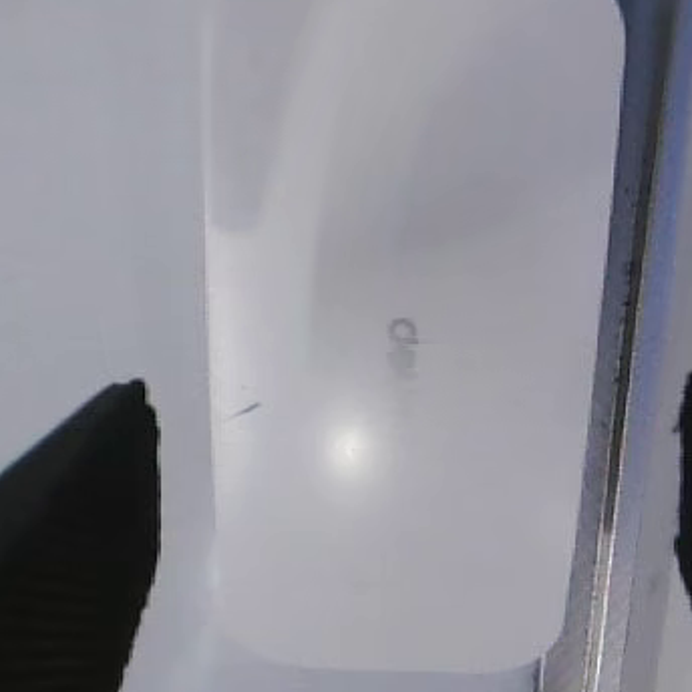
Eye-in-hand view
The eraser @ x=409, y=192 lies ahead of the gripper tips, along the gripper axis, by 4.0 cm.
